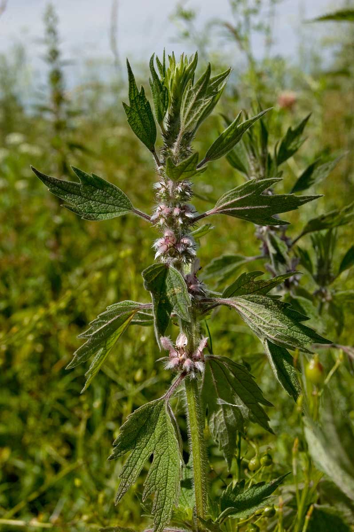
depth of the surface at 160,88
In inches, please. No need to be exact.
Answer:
It's 12 inches away.
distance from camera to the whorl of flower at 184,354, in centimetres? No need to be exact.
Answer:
Its depth is about 31 centimetres.
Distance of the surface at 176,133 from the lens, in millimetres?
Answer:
Close to 305 millimetres.
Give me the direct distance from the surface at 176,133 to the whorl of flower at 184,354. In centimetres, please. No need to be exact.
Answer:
About 9 centimetres.
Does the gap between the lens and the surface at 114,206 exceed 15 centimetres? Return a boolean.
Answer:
true
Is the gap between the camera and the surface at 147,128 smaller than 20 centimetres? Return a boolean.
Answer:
false
